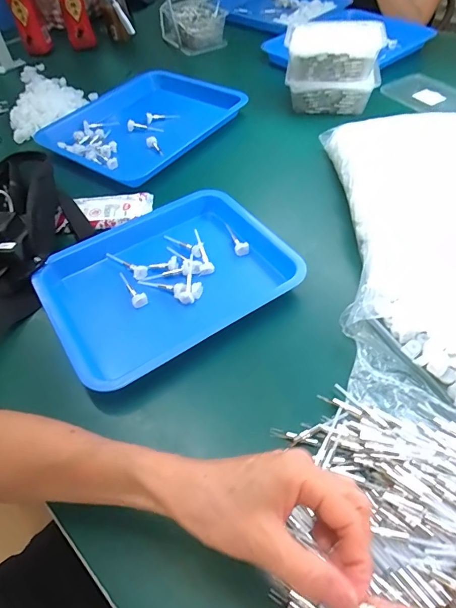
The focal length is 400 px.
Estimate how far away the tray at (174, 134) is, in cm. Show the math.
Endpoints: (35, 140), (247, 98)
Physical size ≈ 40.2 cm
Size in pixels = √((247 − 35)² + (140 − 98)²) = 216 px
Depth = focal length × physical size / size in pixels = 400 × 40.2 / 216 = 74.4 cm
